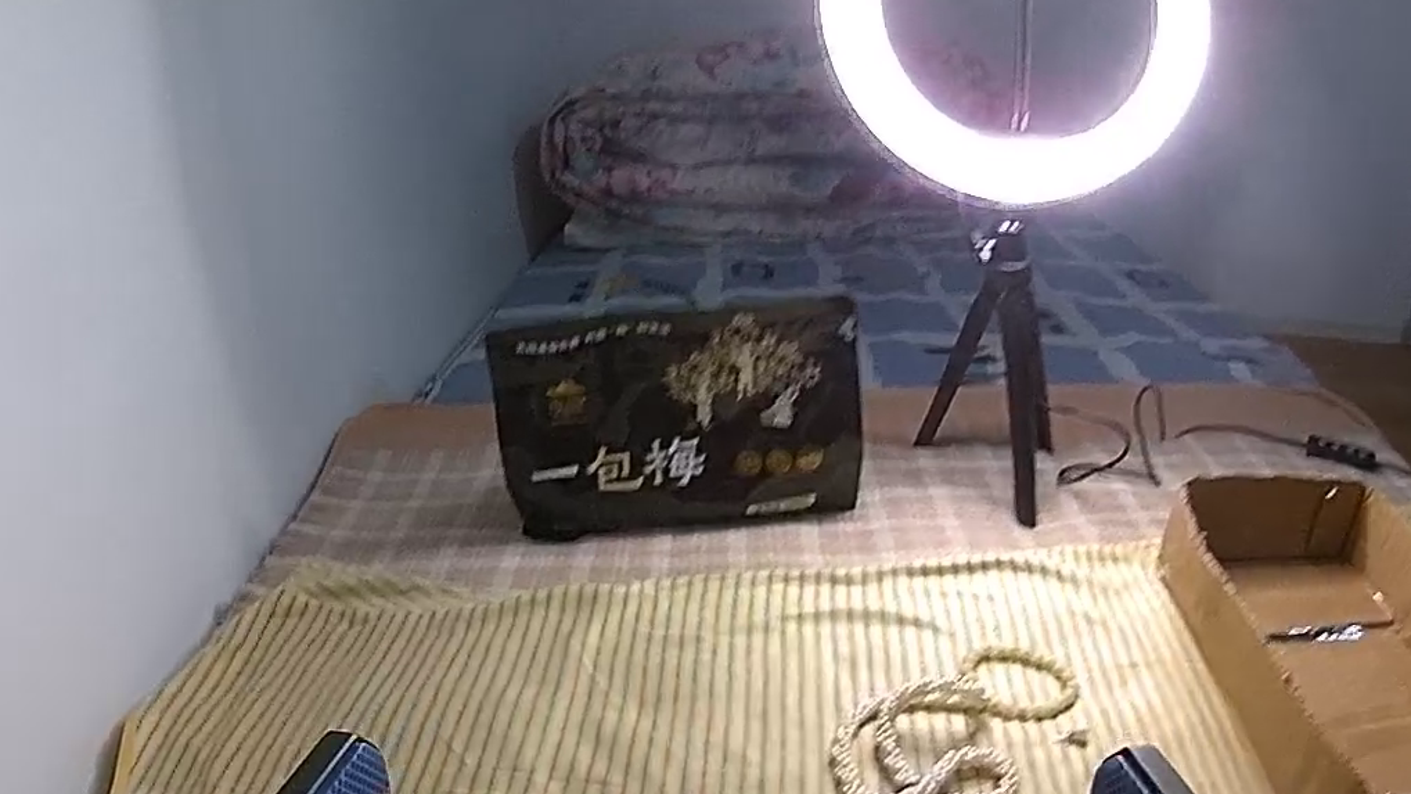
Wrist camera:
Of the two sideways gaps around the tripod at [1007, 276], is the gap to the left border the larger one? Yes.
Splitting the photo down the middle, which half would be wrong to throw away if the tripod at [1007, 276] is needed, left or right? Right.
